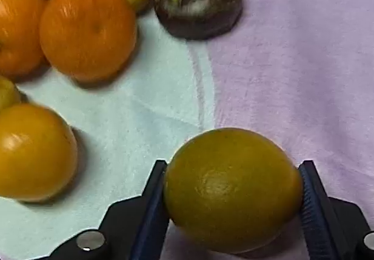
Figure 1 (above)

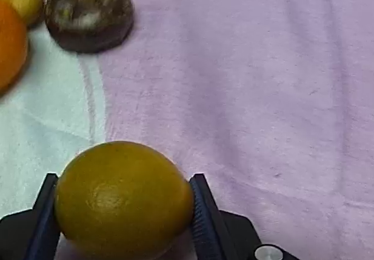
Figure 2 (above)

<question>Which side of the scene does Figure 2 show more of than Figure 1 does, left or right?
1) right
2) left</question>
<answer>1</answer>
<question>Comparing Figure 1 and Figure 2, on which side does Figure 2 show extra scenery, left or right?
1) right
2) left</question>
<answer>1</answer>
